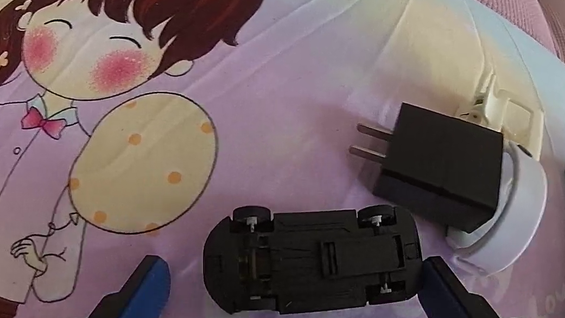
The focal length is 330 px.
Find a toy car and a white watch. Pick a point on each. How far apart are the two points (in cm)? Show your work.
Toy car: at (312, 260), depth: about 10.4 cm
White watch: at (510, 225), depth: about 10.9 cm
Offset in the image plane: about 7.9 cm
Depth offset = 10.9 - 10.4 = 0.5 cm
Total distance = sqrt(offset in the image plane^2 + depth offset^2) = sqrt(7.9^2 + 0.5^2) = 7.9 cm
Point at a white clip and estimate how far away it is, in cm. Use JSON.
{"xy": [505, 116], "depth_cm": 15.3}
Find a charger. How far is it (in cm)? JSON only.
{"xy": [439, 168], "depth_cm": 12.2}
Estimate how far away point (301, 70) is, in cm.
15.8
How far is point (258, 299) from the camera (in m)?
0.10
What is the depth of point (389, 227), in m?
0.11
